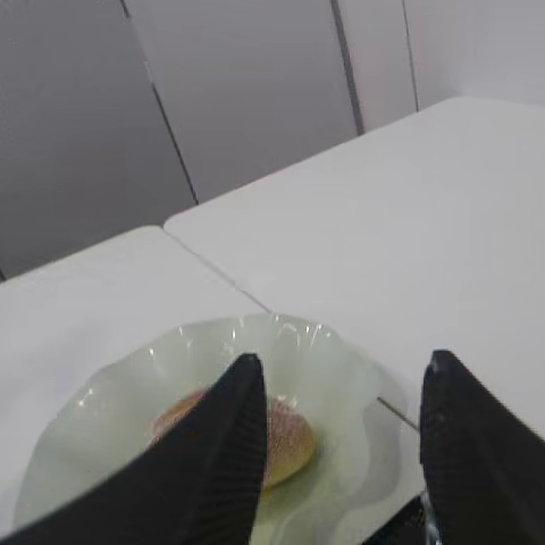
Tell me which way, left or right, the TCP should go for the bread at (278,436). left
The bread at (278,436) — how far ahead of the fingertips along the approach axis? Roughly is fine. 16 cm
